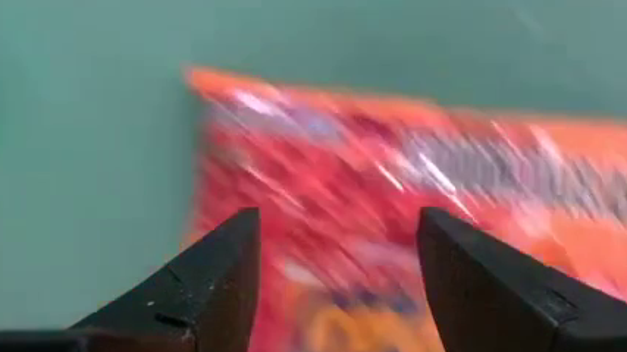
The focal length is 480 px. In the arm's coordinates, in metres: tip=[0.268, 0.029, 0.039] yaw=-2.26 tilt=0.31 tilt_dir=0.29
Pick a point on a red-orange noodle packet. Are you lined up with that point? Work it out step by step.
Red-orange noodle packet: pixel (470, 204)
Going straight down, the gripper lands at: (362, 222)
Error right in the image ≈ 0.025 m
Error up in the image ≈ 0.005 m
Image right, in the arm's axes = (cos(yaw), sin(yaw)) = (cos(-2.26), sin(-2.26)) = (-0.636, -0.772)
Image up, in the arm's axes = (-sin(yaw), cos(yaw)) = (0.772, -0.636)
Move = error right · image right + error up · image up = 0.025 · (-0.636, -0.772) + 0.005 · (0.772, -0.636) = (-0.012, -0.022) m
Goal = tip + move = (0.268, 0.029) + (-0.012, -0.022) = (0.256, 0.007) m
Length of the move = √((-0.012)² + (-0.022)²) = 0.025 m
Lined up (within 0.02 m)? 0.025 ≥ 0.02, so no
